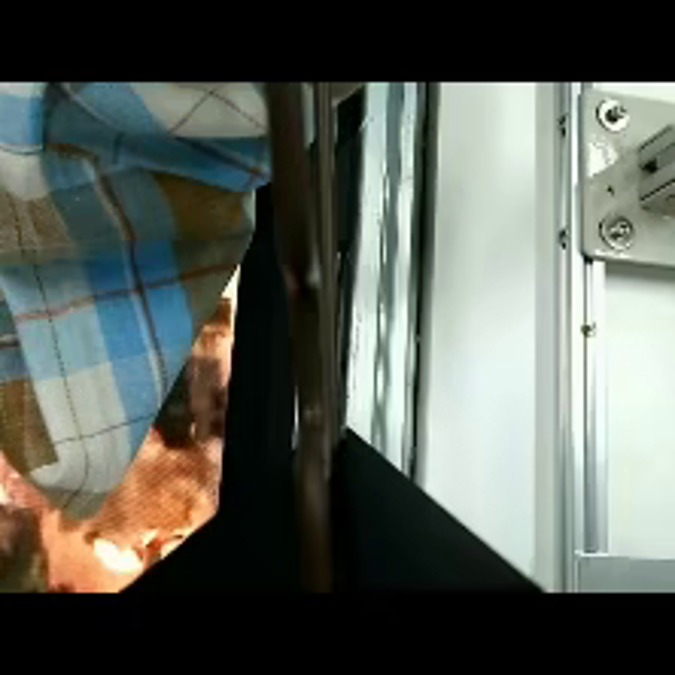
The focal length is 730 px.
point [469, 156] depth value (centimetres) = 41.7
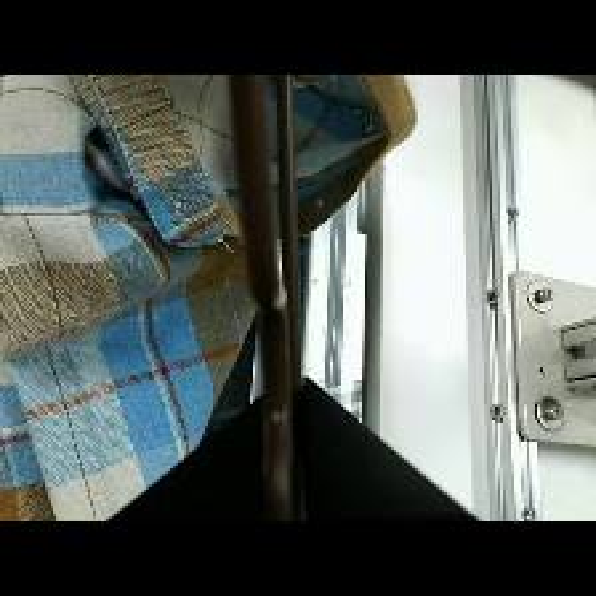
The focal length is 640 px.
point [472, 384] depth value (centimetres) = 36.7
